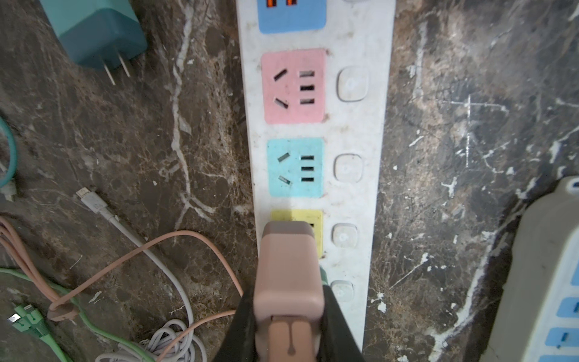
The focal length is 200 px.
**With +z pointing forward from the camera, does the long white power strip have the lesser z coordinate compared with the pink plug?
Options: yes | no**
no

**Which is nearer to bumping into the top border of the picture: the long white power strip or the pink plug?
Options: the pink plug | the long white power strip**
the long white power strip

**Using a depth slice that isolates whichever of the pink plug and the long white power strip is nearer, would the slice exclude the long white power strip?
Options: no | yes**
yes

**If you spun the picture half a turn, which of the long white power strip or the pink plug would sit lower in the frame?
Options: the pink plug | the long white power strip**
the long white power strip

